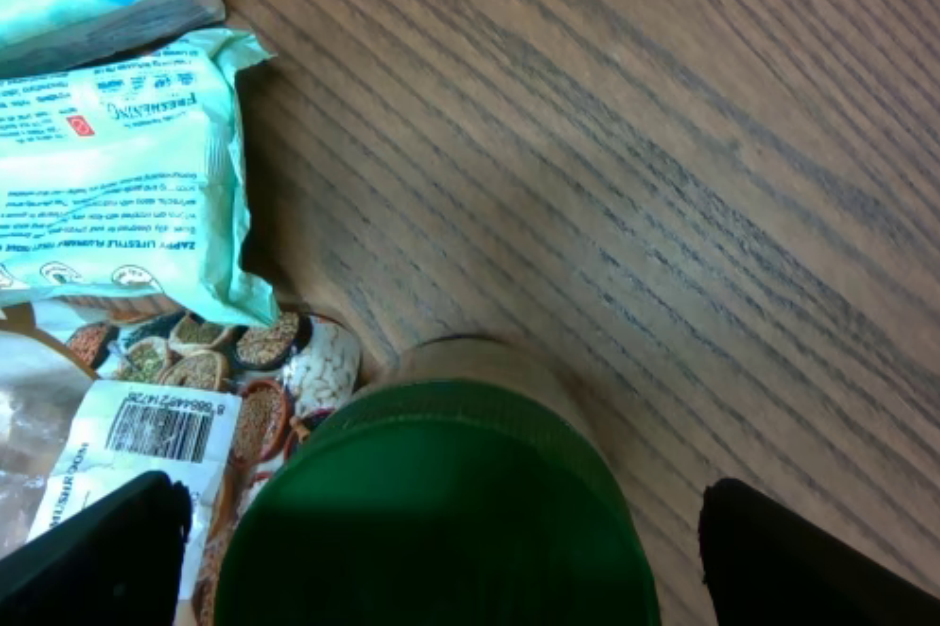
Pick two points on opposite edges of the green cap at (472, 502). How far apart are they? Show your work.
True span ≈ 5.5 cm
Edges: (253, 504), (622, 501)
Span in the image = √((622 − 253)² + (504 − 501)²) = 369 px
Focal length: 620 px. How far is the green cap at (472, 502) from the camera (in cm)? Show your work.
Distance = focal length × true span / span in the image = 620 × 5.5 / 369 = 9.2 cm
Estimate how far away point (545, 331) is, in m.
0.169
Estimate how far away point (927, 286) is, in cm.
16.0
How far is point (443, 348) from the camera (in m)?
0.156
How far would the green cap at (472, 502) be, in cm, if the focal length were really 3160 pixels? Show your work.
Distance = focal length × true span / span in the image = 3160 × 5.5 / 369 = 47.1 cm
